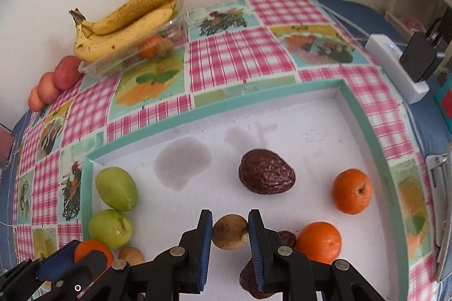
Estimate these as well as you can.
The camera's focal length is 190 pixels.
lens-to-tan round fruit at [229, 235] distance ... 0.118 meters
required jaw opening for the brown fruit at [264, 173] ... 0.045 meters
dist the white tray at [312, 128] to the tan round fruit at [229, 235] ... 0.126 meters
